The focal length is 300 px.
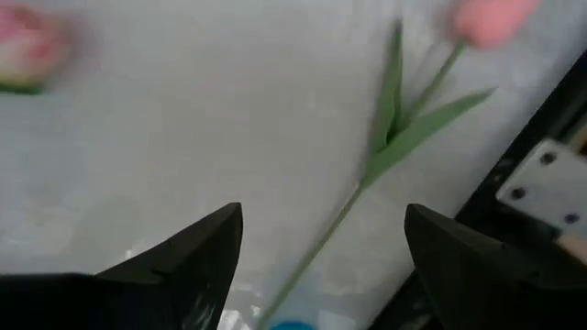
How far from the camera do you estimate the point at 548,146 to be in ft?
0.649

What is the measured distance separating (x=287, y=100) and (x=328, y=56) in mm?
38

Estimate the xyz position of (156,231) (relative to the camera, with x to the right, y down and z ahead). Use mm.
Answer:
(-112, 51, 237)

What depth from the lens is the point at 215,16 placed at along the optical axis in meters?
0.177

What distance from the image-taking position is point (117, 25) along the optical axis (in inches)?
6.92

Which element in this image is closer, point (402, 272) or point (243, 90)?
point (243, 90)

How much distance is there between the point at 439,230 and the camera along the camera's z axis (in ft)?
0.274

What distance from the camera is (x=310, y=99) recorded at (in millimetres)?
200

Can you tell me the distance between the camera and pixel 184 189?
0.223 meters

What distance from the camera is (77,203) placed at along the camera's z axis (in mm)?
223

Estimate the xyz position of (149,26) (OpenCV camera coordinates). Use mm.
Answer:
(-89, -85, 177)

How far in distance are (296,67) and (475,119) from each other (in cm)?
13.2

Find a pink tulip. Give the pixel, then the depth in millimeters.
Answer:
[485,21], 167 millimeters

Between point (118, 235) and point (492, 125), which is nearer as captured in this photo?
point (492, 125)

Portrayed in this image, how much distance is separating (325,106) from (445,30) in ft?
0.289

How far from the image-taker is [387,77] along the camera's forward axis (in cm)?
19.6

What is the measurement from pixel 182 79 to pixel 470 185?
0.225 m

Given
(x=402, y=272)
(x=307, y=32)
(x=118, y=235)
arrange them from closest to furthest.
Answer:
(x=307, y=32), (x=118, y=235), (x=402, y=272)
